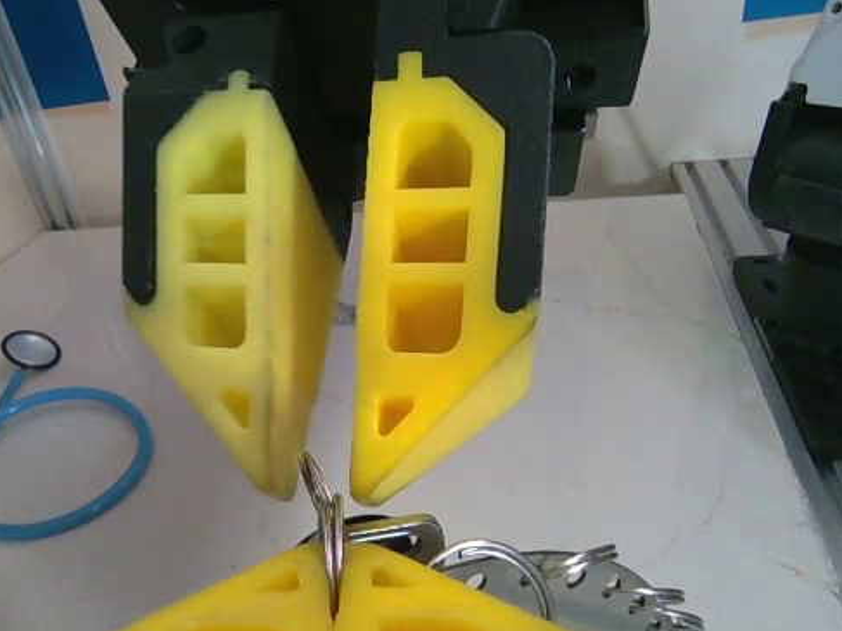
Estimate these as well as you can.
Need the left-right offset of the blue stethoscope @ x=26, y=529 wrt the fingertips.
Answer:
Left: 175 mm.
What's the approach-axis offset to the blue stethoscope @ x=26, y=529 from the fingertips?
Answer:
229 mm.
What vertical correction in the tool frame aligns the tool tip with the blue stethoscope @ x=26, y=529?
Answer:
Down: 199 mm.
